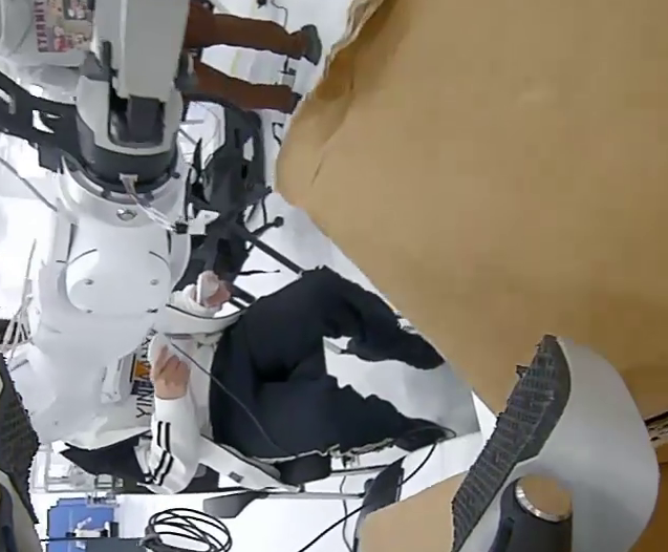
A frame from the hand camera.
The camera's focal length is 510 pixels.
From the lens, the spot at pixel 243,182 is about 2.62 meters away.
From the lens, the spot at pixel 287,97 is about 2.45 meters away.
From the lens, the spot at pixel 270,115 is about 2.71 meters away.
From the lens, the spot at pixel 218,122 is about 2.91 meters away.
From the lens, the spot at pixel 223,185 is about 2.61 meters away.
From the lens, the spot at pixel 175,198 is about 0.32 meters away.
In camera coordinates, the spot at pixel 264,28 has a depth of 2.37 meters.
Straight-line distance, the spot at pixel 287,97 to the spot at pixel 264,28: 0.31 meters.
